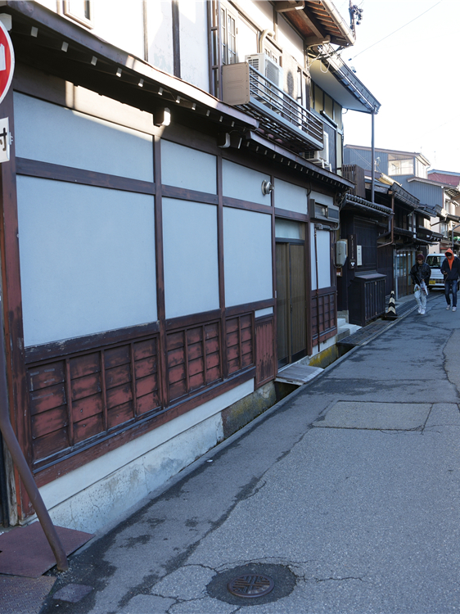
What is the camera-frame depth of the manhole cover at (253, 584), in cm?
390.0
